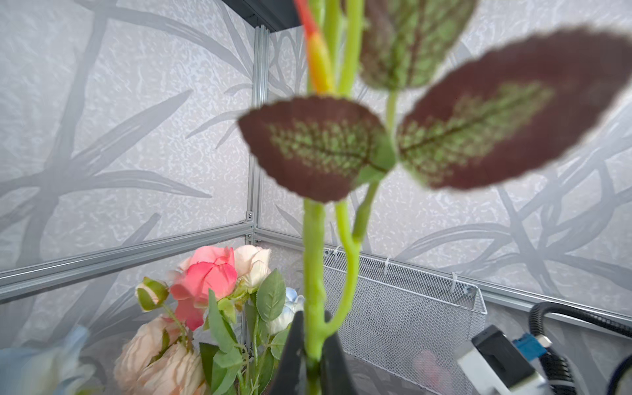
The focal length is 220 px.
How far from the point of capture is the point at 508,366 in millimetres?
173

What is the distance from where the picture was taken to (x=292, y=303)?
0.29 m

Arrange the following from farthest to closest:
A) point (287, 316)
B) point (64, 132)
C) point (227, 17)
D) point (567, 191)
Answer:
point (227, 17) → point (567, 191) → point (64, 132) → point (287, 316)

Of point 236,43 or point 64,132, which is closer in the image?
point 64,132

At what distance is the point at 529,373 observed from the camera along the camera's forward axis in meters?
0.17

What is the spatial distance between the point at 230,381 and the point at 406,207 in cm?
45.3

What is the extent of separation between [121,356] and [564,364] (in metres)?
0.39

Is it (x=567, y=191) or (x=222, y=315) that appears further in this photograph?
(x=567, y=191)

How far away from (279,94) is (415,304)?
25.24 inches

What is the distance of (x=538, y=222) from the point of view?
0.41m

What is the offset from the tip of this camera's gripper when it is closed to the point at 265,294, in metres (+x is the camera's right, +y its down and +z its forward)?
(-0.059, 0.060, 0.175)

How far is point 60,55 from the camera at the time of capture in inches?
13.34

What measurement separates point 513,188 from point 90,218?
2.569 feet

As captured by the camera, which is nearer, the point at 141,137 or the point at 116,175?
the point at 116,175

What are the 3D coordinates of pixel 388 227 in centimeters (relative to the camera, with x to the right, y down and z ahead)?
(18.0, 7.0, 54.2)

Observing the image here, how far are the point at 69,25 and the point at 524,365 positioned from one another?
0.68m

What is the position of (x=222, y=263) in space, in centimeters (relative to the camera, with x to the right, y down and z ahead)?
(-10.0, 6.8, 24.0)

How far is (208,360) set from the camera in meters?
0.21

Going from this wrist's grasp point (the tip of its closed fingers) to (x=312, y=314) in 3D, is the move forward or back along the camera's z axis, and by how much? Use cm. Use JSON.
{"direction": "back", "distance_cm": 2.1}

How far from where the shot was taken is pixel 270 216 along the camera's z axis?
0.71 metres

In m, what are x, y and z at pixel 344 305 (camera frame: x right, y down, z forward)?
(0.012, 0.041, 0.089)

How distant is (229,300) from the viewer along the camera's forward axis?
23.8cm

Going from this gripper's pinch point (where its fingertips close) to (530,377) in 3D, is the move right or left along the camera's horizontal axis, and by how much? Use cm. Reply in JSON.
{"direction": "right", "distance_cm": 16.2}

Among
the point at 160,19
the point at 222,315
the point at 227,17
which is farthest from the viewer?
the point at 227,17

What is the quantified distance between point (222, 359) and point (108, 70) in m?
0.48

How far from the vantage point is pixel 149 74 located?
44.3 cm

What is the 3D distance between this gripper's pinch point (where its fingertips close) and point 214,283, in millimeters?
173
